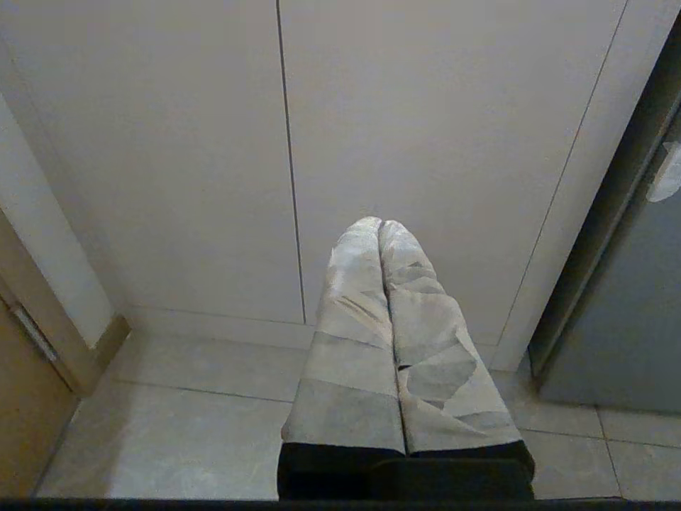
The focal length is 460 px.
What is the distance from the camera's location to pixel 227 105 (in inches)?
29.38

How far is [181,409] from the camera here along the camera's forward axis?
1.043 m

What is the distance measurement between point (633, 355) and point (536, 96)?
1.918ft

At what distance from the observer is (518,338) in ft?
3.353

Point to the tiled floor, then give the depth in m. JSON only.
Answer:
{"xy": [202, 426], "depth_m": 1.011}

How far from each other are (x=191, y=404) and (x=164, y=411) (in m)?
0.062

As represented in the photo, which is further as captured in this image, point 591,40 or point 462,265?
point 462,265

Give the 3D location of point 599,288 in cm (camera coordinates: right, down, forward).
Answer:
(46.0, 5.9, 81.5)

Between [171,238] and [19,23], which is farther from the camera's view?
[171,238]

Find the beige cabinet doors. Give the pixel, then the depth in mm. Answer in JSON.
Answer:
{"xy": [379, 106], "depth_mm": 710}

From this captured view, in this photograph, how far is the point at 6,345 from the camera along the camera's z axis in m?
0.843

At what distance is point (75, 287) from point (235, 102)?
0.591 metres

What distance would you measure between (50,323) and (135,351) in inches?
10.38

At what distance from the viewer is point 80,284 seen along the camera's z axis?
102.7cm

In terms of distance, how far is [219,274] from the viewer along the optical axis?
101.5 centimetres

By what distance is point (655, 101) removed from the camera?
2.181 feet

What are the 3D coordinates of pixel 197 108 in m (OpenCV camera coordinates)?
(-0.235, -0.241, 0.758)

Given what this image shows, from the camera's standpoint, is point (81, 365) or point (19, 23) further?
point (81, 365)

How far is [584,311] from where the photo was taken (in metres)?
0.858
